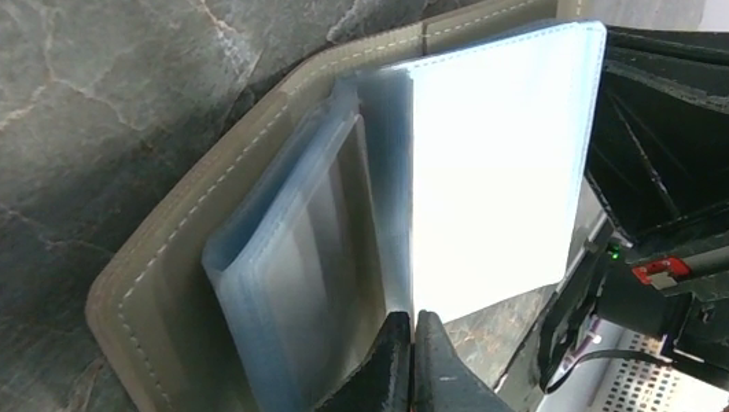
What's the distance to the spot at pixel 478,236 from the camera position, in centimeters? The depth is 16.6 cm.
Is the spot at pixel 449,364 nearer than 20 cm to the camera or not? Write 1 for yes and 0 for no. 1
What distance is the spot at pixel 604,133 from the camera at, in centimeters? Maybe 19.3 cm.
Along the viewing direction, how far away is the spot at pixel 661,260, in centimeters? It's about 18.3 cm away.
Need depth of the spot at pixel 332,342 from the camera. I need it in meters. It's 0.130 m away.
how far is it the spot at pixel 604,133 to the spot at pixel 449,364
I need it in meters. 0.124 m or so.
